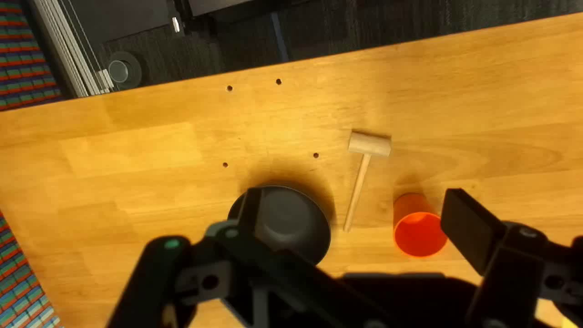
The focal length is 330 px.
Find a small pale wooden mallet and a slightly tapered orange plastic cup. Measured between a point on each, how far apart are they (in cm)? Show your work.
Small pale wooden mallet: pixel (369, 145), depth ~ 50.2 cm
Slightly tapered orange plastic cup: pixel (420, 238), depth ~ 52.6 cm
Offset across the image ~ 16.8 cm
Depth offset = 52.6 - 50.2 = 2.4 cm
Total distance = sqrt(offset across the image**2 + depth offset**2) = sqrt(16.8**2 + 2.4**2) = 17.0 cm
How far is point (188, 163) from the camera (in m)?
0.594
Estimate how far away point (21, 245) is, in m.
0.738
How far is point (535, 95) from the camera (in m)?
0.467
